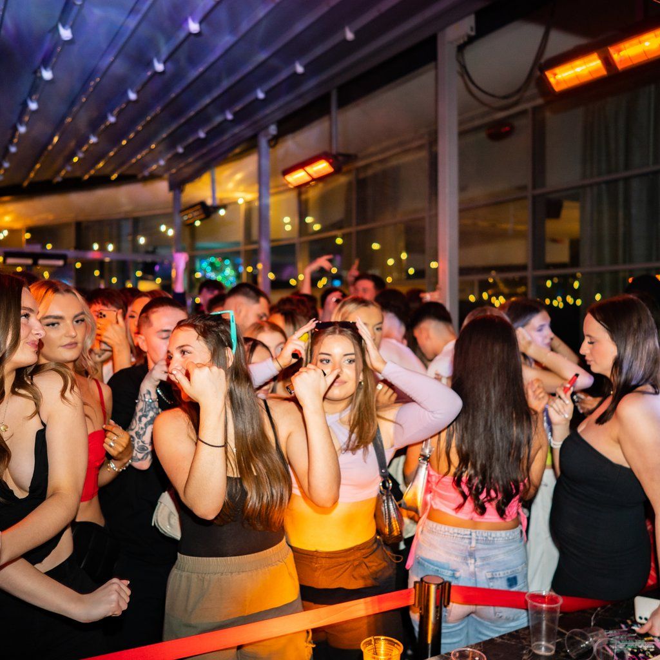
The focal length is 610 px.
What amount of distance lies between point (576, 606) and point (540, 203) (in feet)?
16.8

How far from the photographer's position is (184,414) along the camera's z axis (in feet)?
6.29

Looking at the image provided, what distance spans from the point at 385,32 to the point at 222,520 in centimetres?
514

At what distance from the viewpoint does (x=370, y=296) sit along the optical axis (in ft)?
17.8

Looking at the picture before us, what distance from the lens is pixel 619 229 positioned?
570 centimetres

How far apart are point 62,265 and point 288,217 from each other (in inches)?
155

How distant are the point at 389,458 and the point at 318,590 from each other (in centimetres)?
60

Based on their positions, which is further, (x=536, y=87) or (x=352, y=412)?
(x=536, y=87)

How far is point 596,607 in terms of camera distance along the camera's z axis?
70.4 inches

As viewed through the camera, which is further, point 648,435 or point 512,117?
point 512,117

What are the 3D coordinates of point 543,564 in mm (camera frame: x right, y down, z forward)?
(1022, 1121, 2924)

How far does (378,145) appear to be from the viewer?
825 cm

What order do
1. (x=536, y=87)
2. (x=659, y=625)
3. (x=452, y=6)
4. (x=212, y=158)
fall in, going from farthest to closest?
1. (x=212, y=158)
2. (x=536, y=87)
3. (x=452, y=6)
4. (x=659, y=625)

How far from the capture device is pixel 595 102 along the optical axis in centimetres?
578

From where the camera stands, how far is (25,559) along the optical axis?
5.55ft

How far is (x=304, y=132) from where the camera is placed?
866 cm

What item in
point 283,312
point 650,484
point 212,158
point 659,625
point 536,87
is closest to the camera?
point 659,625

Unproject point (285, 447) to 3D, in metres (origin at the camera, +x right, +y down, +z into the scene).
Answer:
(-0.15, 0.39, 2.00)

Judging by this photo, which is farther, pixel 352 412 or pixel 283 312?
pixel 283 312

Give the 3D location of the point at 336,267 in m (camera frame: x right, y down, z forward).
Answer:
(0.09, -0.94, 9.27)

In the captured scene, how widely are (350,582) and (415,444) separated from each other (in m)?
0.62

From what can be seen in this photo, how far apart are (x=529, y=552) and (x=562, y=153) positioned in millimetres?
4489

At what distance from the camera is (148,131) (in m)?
8.05
